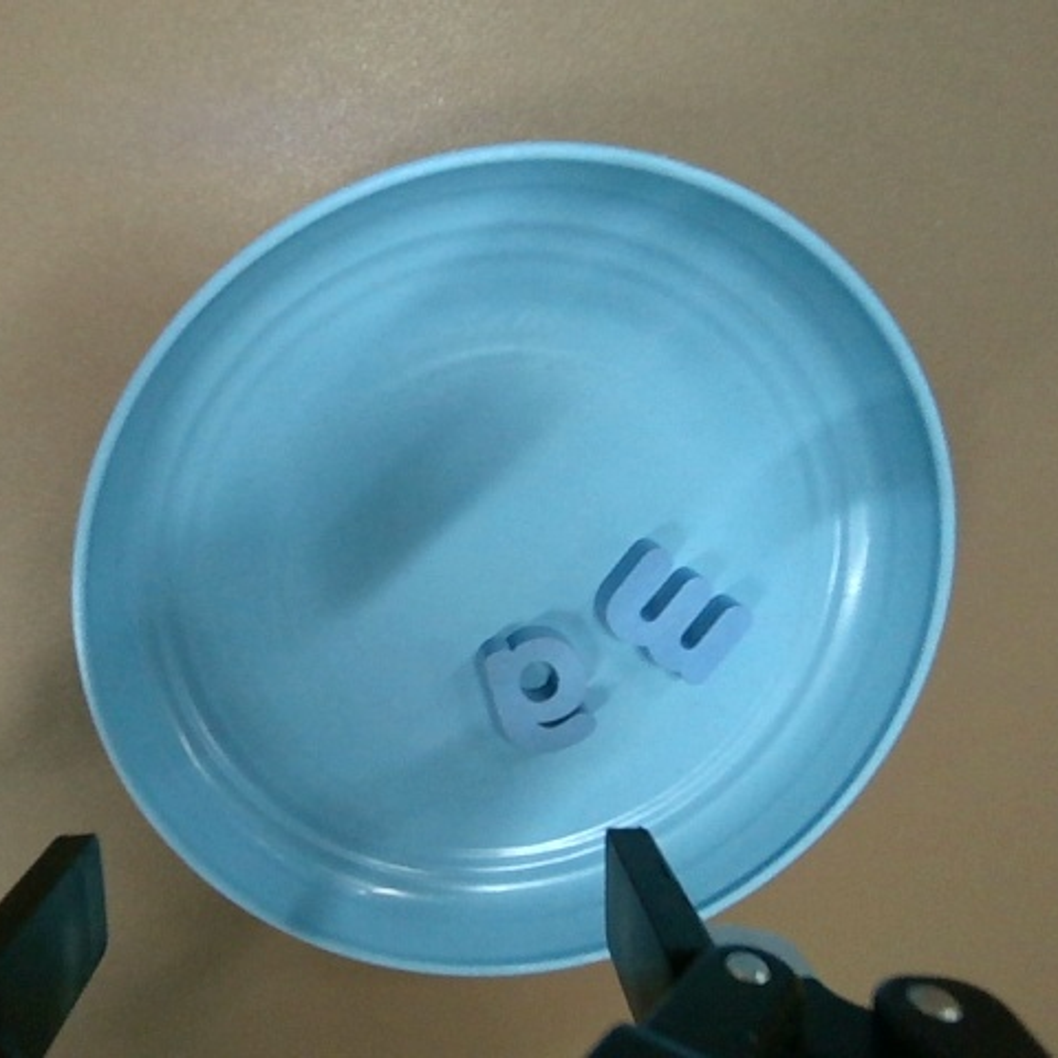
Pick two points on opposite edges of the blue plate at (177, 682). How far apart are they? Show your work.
Physical size ≈ 19.5 cm
Edges: (93, 719), (930, 397)
Size in pixels = √((930 − 93)² + (719 − 397)²) = 897 px
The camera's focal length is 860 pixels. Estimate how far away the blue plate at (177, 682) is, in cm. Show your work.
Depth = focal length × physical size / size in pixels = 860 × 19.5 / 897 = 18.7 cm
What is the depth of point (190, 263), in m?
0.19
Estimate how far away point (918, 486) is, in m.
0.19
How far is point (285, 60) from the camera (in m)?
0.18
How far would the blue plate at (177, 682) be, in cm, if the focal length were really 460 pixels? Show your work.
Depth = focal length × physical size / size in pixels = 460 × 19.5 / 897 = 10.0 cm
